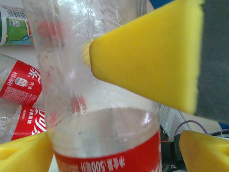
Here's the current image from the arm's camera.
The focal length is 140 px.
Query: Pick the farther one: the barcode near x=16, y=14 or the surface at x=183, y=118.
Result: The surface at x=183, y=118.
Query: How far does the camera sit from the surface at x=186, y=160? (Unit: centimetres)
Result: About 8.6 cm.
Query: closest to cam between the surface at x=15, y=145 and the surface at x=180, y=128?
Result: The surface at x=15, y=145.
